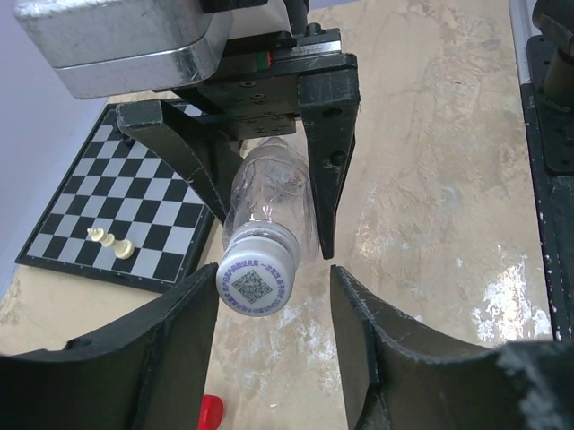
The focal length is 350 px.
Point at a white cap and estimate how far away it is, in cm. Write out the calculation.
Position in the image: (256, 273)
Edge pixels: (243, 314), (269, 238)
Apparent size = sqrt((269 - 243)**2 + (314 - 238)**2) = 80 px
True size ~ 3.3 cm
Distance = focal length * true size / apparent size = 350 * 3.3 / 80 = 14.4 cm
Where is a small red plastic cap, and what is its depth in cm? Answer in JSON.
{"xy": [212, 405], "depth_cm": 31.8}
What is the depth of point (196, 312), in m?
0.116
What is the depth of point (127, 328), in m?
0.084
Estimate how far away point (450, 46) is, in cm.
47.8
